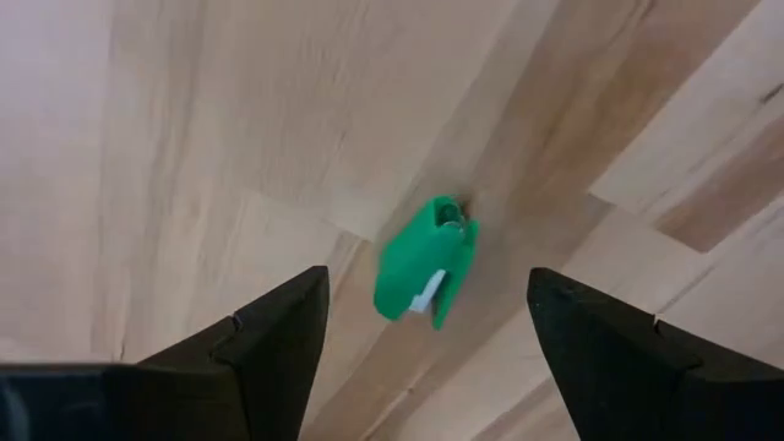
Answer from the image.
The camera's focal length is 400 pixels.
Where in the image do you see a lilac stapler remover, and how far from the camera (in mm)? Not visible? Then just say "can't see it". can't see it
